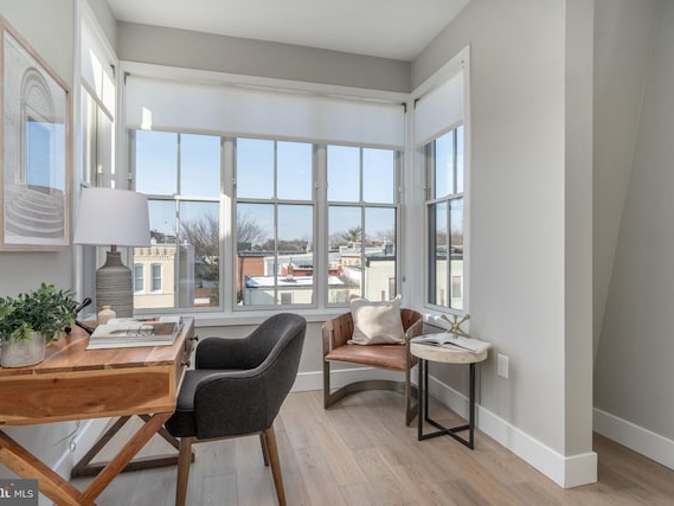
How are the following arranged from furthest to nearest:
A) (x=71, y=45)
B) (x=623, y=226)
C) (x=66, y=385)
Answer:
(x=623, y=226) > (x=71, y=45) > (x=66, y=385)

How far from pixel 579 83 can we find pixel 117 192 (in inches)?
94.0

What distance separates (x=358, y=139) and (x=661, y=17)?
6.92 ft

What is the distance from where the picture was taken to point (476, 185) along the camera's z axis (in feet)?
8.83

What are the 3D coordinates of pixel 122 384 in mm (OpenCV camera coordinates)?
(-715, 439, 1300)

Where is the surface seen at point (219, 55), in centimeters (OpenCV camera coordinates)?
(-94, -159, 313)

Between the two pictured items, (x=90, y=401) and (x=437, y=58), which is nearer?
(x=90, y=401)

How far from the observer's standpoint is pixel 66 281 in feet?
6.66

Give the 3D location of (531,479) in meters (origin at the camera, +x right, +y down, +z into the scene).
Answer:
(1.01, 1.18, 2.04)

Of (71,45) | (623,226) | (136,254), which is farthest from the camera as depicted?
(136,254)

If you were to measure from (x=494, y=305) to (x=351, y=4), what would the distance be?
7.46 ft

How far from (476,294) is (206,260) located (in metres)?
2.13

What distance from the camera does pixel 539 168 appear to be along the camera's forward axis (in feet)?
7.08

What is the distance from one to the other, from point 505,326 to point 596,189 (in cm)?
100

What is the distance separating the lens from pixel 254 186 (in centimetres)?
333

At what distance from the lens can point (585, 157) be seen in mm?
2031

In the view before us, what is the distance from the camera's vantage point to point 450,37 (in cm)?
297

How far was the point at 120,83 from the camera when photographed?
292 cm

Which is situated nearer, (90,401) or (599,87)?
(90,401)

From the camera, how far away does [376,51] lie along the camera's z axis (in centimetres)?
339

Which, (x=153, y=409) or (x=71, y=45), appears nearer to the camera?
(x=153, y=409)

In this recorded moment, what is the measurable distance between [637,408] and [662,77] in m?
1.94

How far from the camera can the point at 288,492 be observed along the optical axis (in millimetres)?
1928
